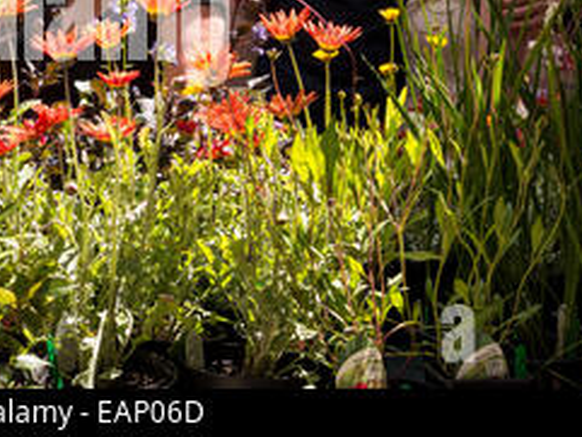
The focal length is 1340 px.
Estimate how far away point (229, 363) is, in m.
1.267
